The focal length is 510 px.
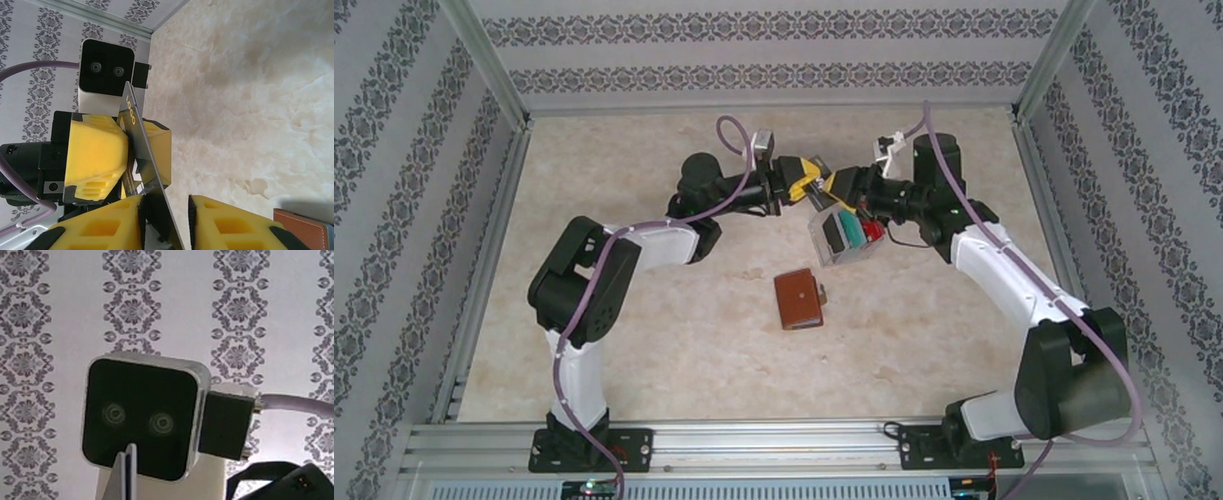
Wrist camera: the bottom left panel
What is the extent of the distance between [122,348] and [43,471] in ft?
0.62

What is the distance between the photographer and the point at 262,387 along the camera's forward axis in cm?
68.3

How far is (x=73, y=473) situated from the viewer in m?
0.64

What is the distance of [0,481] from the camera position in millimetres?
624

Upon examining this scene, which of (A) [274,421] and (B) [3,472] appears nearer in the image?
(B) [3,472]

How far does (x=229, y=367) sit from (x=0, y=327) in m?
0.29

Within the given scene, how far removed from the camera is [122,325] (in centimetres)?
63.1

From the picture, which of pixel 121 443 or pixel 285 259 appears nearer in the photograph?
pixel 121 443

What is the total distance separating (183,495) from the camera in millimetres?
184

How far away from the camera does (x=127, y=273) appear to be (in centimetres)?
62.2

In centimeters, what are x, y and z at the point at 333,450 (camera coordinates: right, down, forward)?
(22.5, 10.5, 72.3)

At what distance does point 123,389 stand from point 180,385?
0.80 inches

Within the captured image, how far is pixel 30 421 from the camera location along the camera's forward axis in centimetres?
62.1

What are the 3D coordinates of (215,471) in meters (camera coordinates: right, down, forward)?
(0.017, 0.035, 0.184)

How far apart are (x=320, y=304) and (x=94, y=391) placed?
21.79 inches

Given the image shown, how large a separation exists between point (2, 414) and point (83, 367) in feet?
0.39

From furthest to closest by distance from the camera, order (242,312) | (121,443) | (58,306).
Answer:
(242,312)
(58,306)
(121,443)

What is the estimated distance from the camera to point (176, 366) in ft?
0.59

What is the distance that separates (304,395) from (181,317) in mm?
198

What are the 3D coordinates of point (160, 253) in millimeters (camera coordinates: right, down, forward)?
(-10, -145, 627)

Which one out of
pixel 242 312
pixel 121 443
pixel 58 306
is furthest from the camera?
pixel 242 312

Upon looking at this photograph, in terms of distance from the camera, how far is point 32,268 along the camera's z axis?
596mm

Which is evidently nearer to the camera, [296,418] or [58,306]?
[58,306]
